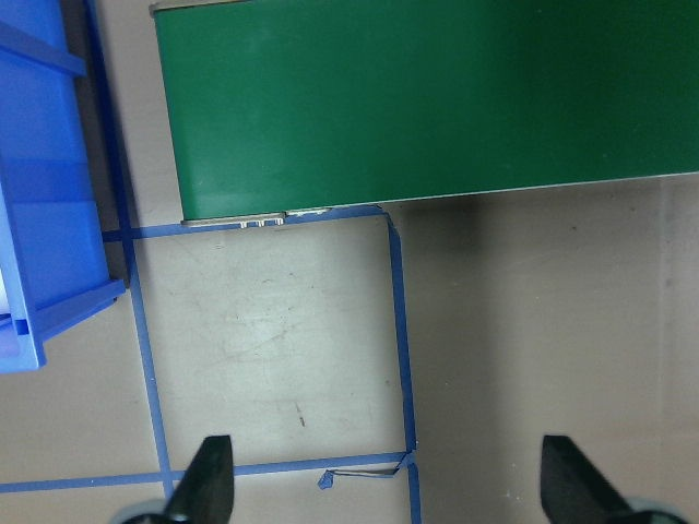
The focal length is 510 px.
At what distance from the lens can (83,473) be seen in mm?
489

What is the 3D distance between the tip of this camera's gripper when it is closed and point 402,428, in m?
0.336

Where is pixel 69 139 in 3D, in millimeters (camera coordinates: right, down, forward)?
(-230, -102, 411)

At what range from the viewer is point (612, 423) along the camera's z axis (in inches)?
18.85

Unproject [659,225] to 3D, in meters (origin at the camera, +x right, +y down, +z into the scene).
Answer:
(0.272, -0.034, 0.449)

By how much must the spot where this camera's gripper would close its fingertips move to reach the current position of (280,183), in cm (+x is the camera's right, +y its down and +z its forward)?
(-6.6, -11.7, 21.5)

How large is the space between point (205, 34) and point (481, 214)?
26.3cm

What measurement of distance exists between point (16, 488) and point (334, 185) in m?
0.436

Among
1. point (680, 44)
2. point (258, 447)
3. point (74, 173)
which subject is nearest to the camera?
point (680, 44)

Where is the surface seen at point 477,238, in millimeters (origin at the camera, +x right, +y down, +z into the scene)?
(112, -23, 451)

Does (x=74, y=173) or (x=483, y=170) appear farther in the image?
(x=74, y=173)

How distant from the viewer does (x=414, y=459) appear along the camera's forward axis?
485mm

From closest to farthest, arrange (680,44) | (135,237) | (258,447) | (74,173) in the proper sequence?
(680,44), (74,173), (135,237), (258,447)

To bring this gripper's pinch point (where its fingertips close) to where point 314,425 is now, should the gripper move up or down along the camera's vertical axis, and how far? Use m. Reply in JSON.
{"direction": "down", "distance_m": 0.095}

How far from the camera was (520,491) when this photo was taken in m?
0.490

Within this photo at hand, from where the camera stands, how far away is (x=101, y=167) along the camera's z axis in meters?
0.442

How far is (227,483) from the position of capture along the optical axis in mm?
136

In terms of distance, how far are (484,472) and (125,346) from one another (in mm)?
360

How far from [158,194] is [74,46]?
0.459 feet

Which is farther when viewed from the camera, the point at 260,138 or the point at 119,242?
the point at 119,242

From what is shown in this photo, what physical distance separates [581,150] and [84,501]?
21.54 inches

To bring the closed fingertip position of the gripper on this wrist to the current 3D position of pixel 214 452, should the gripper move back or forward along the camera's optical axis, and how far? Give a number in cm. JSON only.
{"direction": "back", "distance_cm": 3.0}

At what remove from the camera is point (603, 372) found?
0.471 metres

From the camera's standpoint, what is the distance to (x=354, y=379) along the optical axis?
47.2cm

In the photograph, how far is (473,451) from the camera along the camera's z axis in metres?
0.483

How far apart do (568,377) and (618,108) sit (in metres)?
0.242
